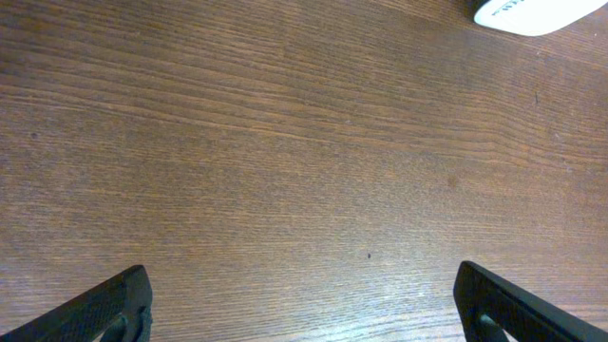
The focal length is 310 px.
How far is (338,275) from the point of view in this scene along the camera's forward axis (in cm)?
22.6

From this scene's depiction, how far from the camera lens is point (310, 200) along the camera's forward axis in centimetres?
21.7

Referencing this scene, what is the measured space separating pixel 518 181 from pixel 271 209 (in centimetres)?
23.1

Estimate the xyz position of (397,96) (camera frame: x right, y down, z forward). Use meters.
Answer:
(0.071, -0.058, 0.238)

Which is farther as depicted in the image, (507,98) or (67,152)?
(507,98)

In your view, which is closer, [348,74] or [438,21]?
[348,74]

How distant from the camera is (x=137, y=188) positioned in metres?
0.182

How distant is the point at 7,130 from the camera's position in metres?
0.162

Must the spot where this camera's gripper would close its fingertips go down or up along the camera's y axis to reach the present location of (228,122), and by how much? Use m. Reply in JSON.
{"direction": "up", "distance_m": 0.066}

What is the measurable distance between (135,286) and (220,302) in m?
0.123

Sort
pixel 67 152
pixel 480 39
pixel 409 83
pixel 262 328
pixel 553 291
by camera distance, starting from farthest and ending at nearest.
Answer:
pixel 553 291, pixel 480 39, pixel 409 83, pixel 262 328, pixel 67 152

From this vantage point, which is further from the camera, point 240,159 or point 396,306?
point 396,306

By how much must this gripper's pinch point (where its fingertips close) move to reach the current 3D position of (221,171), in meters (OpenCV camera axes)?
(-0.053, -0.034, 0.103)

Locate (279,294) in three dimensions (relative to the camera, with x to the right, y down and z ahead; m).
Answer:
(-0.018, 0.084, 0.212)

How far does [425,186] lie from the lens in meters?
0.248

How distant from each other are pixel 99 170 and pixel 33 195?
0.034 metres

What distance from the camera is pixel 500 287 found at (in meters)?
0.075

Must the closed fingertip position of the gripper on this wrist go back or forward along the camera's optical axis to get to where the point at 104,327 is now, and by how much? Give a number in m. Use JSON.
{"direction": "back", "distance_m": 0.021}

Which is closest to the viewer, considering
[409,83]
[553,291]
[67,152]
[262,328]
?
[67,152]

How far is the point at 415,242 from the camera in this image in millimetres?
247

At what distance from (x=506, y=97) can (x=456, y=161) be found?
0.081 metres

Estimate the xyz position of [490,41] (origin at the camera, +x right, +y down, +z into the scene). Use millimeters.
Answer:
(162, -114, 267)

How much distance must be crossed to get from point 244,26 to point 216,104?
0.180 feet

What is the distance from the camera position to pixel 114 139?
0.178 meters

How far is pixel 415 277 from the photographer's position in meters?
0.247

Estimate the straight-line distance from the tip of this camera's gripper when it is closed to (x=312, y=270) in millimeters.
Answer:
129

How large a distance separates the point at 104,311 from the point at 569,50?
41.1cm
